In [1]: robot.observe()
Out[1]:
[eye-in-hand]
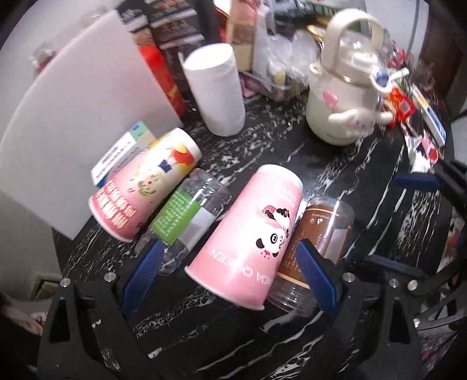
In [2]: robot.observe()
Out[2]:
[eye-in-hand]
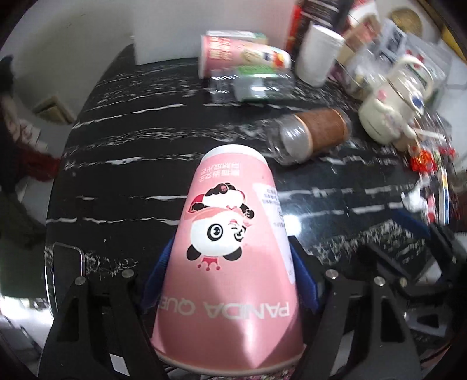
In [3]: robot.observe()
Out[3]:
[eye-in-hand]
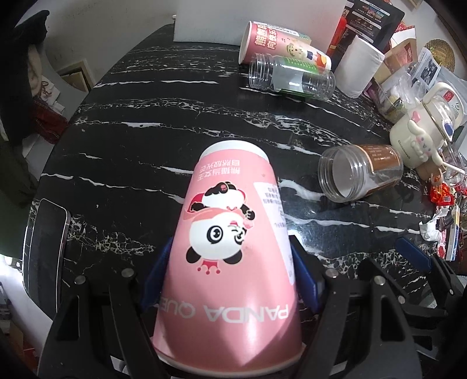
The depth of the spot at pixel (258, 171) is 11.9 cm.
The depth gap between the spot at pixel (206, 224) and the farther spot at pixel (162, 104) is 12.7 cm.
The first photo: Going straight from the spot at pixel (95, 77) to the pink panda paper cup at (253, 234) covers 27.3 cm.
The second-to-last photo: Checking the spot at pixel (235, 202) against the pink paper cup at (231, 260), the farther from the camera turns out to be the spot at pixel (235, 202).
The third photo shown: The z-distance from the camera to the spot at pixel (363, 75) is 23.2 cm.
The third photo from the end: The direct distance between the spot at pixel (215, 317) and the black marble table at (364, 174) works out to 29.6 cm.
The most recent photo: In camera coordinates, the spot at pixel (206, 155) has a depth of 13.4 cm.
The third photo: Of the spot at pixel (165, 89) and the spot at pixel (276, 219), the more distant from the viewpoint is the spot at pixel (165, 89).
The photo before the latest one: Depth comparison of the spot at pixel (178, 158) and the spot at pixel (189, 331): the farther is the spot at pixel (178, 158).
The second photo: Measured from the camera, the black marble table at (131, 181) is 21.3 cm away.
